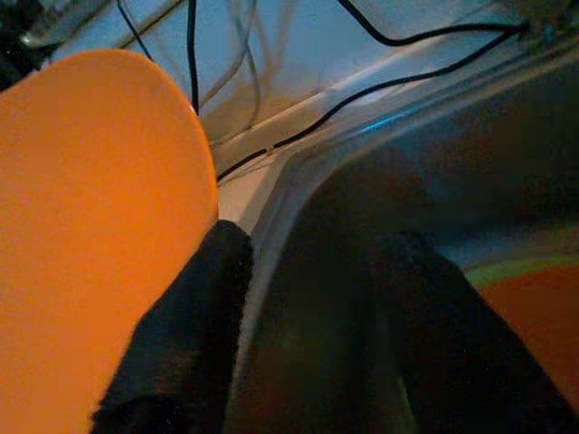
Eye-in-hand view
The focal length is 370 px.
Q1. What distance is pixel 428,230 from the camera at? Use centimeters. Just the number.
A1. 36.3

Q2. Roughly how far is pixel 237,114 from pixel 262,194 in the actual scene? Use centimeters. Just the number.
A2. 14.8

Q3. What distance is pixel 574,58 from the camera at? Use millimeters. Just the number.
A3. 270

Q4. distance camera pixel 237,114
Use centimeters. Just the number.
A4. 46.4

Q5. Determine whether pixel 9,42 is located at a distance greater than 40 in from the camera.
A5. No.

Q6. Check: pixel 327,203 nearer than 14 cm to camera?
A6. No.

